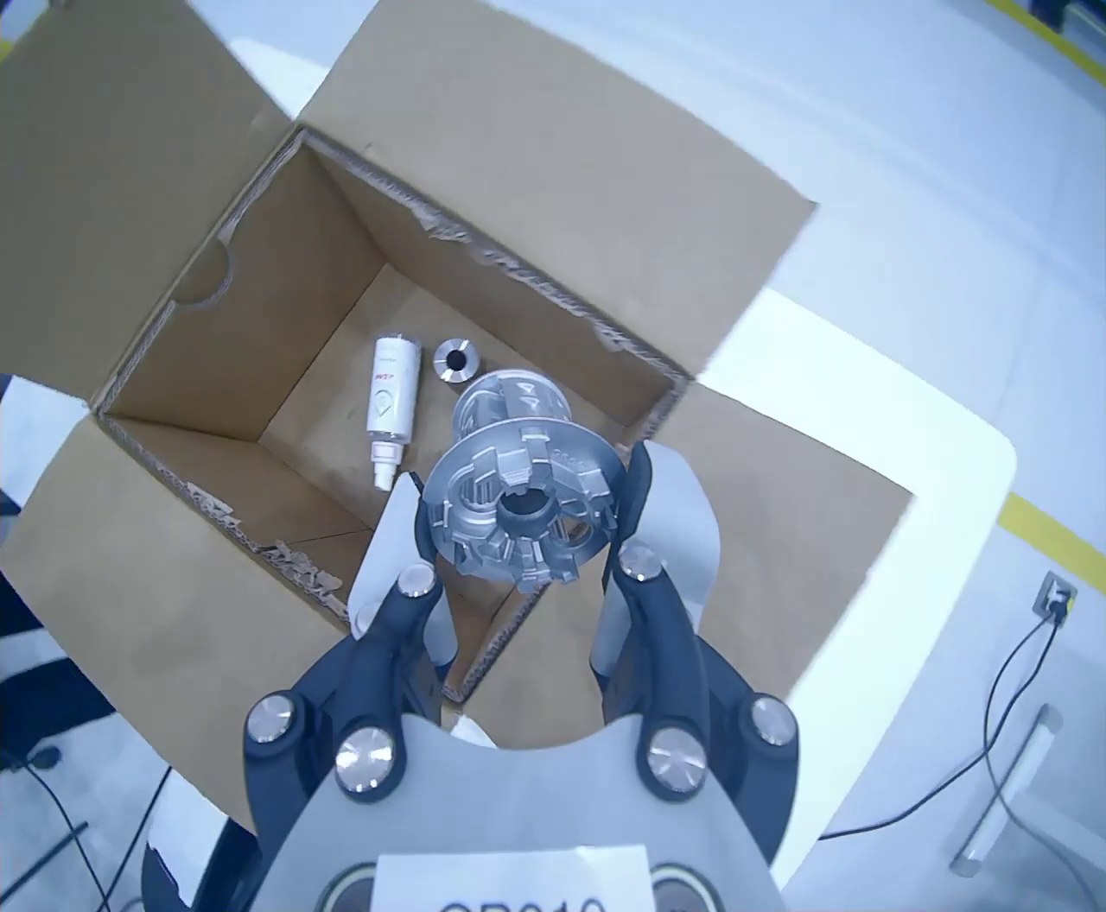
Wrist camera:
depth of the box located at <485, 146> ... 26.5 cm
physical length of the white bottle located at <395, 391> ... 13.8 cm
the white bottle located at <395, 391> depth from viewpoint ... 37.0 cm
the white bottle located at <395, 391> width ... 4.0 cm
